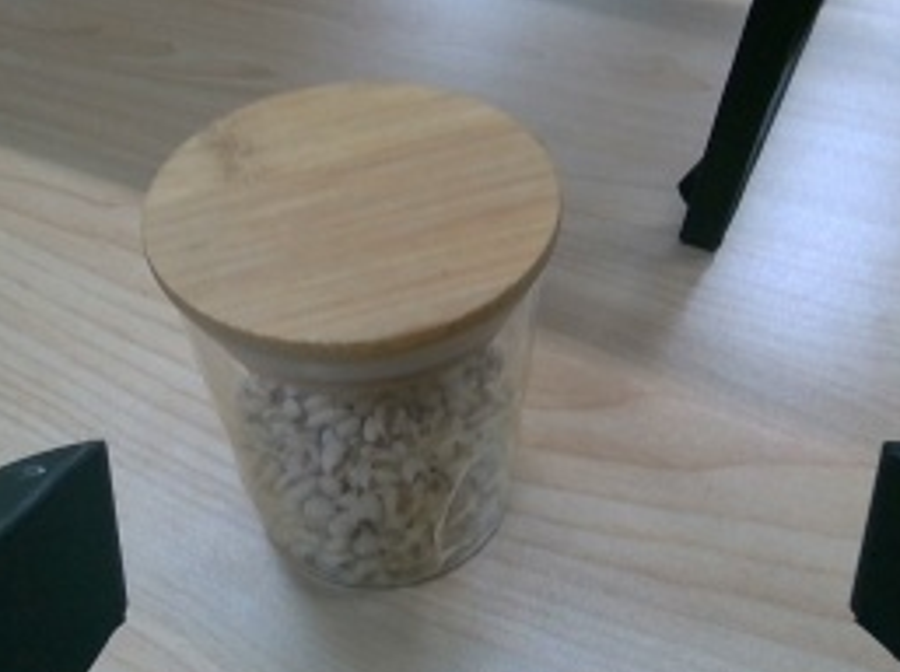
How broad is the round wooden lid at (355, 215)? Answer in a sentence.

It measures about 7.0 centimetres.

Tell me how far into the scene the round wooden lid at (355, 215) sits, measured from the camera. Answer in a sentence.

Its depth is about 13.0 centimetres.

